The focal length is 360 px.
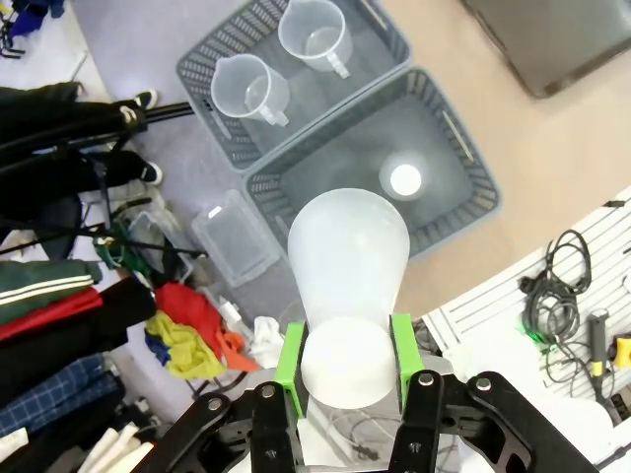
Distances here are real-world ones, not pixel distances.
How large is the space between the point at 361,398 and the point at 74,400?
116.4 cm

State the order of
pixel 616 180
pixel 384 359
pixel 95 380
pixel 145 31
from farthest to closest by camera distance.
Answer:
pixel 145 31
pixel 95 380
pixel 616 180
pixel 384 359

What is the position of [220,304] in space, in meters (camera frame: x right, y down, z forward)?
(-0.456, 0.289, 1.610)

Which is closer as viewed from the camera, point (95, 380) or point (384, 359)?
point (384, 359)

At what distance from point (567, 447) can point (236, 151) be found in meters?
0.537

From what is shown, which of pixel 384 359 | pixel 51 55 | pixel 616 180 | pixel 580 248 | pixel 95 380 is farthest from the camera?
pixel 51 55

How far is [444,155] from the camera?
544mm

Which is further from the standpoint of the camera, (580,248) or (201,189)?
(201,189)

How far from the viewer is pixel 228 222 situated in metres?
1.593

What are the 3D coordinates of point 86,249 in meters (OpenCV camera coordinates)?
(-1.308, 0.044, 1.726)

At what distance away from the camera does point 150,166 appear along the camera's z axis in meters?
1.657

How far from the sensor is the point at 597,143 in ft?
1.558

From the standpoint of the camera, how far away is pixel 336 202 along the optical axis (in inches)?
8.10

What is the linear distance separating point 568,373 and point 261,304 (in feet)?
4.425

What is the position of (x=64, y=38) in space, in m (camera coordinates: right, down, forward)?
(-1.680, -1.344, 1.653)

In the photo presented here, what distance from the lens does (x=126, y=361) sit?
2.035 metres

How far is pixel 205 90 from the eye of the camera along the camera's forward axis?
0.548 metres

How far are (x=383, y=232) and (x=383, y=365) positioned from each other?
0.280 ft

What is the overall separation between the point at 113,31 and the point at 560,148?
2.189 metres

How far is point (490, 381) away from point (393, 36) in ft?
1.582

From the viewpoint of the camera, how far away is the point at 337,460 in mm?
1728

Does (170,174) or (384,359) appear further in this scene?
(170,174)

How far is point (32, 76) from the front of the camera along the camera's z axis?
1781mm
